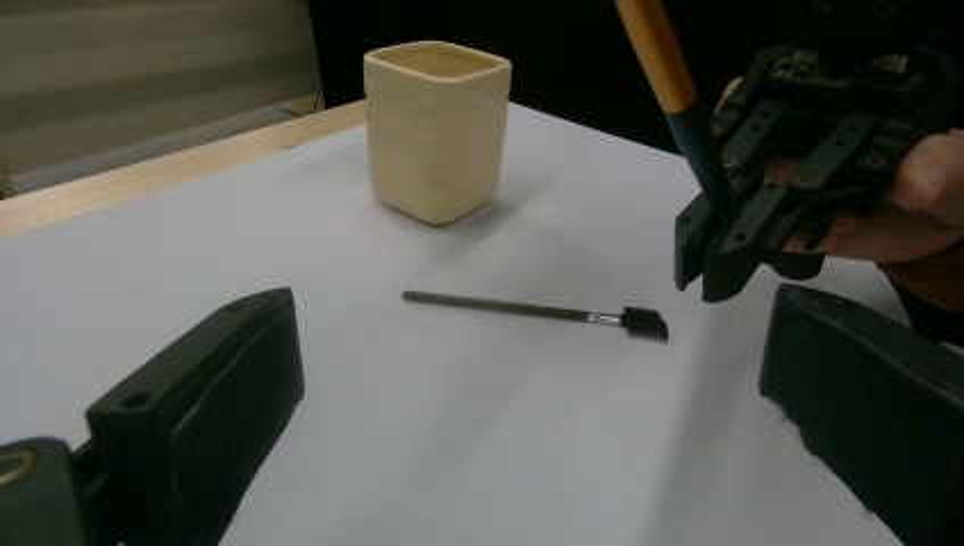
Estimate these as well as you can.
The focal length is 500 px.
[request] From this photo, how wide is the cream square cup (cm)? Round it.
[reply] ~10 cm
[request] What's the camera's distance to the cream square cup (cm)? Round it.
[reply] ~30 cm
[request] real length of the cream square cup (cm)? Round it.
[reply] ~14 cm
